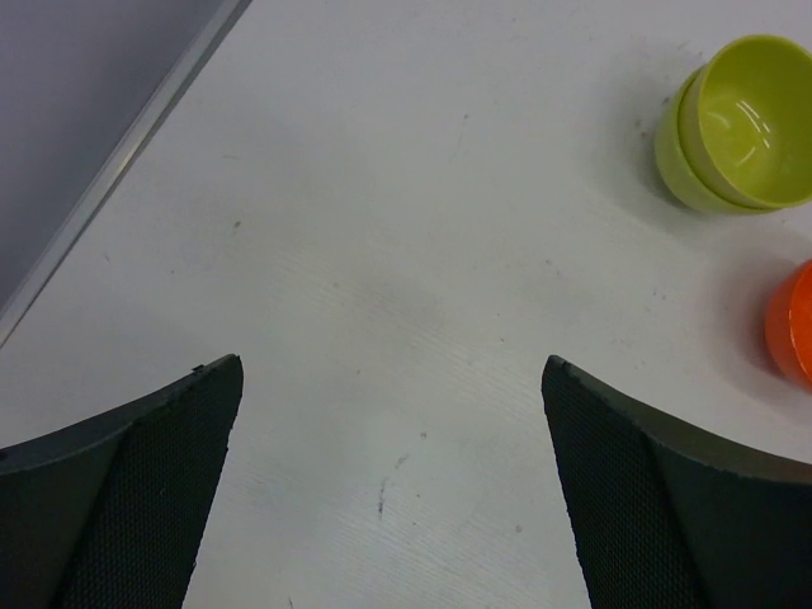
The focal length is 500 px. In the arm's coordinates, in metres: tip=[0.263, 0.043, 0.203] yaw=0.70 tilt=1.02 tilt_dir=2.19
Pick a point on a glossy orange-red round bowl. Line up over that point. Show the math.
Glossy orange-red round bowl: at (788, 324)
Going straight down, the gripper lands at: (361, 393)
Offset right in the image ≈ 0.279 m
Offset up in the image ≈ 0.044 m
Image right, in the arm's axes = (cos(yaw), sin(yaw)) = (cos(0.70), sin(0.70)) = (0.765, 0.644)
Image up, in the arm's axes = (-sin(yaw), cos(yaw)) = (-0.644, 0.765)
Move = offset right * image right + offset up * image up = 0.279 * (0.765, 0.644) + 0.044 * (-0.644, 0.765) = (0.185, 0.213) m
Target = tip + move = (0.263, 0.043) + (0.185, 0.213) = (0.448, 0.256) m
Length of the move = sqrt(0.185^2 + 0.213^2) = 0.282 m
Lined up before the move (within 0.02 m)? 0.282 >= 0.02, so no
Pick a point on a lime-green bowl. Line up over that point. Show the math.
Lime-green bowl: at (745, 117)
Going straight down, the gripper lands at: (361, 393)
Offset right in the image ≈ 0.274 m
Offset up in the image ≈ 0.199 m
Image right, in the arm's axes = (cos(yaw), sin(yaw)) = (cos(0.70), sin(0.70)) = (0.765, 0.644)
Image up, in the arm's axes = (-sin(yaw), cos(yaw)) = (-0.644, 0.765)
Move = offset right * image right + offset up * image up = 0.274 * (0.765, 0.644) + 0.199 * (-0.644, 0.765) = (0.081, 0.329) m
Target = tip + move = (0.263, 0.043) + (0.081, 0.329) = (0.344, 0.372) m
Length of the move = sqrt(0.081^2 + 0.329^2) = 0.339 m
Lined up before the move (within 0.02 m)? 0.339 >= 0.02, so no
